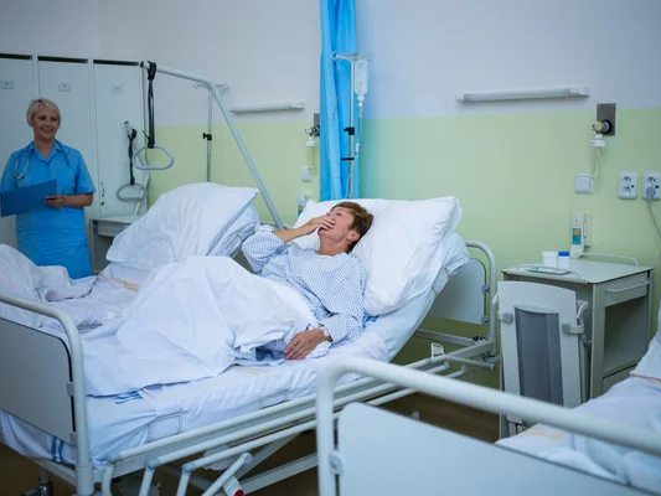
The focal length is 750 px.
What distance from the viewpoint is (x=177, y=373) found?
7.00 ft

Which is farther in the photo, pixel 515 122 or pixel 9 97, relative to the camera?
pixel 9 97

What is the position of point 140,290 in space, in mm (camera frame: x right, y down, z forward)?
(-610, 137, 2415)

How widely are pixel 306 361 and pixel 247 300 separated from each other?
10.6 inches

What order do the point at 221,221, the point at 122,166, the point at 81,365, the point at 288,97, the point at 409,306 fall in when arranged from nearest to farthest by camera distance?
the point at 81,365 → the point at 409,306 → the point at 221,221 → the point at 288,97 → the point at 122,166

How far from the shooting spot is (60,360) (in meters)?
1.90

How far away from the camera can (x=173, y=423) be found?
1.99 m

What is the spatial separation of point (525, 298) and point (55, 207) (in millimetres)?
2331

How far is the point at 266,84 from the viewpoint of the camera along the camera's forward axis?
13.8ft

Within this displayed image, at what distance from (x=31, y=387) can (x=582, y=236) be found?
208 cm

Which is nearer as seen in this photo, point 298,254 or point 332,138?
point 298,254

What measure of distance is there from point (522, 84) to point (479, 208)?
56 centimetres

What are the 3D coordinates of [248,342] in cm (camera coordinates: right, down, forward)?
(-25, 29, 230)

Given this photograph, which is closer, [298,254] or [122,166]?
[298,254]

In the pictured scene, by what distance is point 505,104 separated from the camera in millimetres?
3173

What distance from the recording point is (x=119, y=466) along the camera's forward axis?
189cm

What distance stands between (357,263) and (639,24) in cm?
136

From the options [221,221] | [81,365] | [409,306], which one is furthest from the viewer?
[221,221]

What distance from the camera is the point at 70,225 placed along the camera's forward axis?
3.71 m

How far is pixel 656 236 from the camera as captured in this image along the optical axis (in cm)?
281

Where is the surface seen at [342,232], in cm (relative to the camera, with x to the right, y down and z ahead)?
(5, -6, 298)

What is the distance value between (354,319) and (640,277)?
3.46ft

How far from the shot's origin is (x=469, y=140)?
332cm
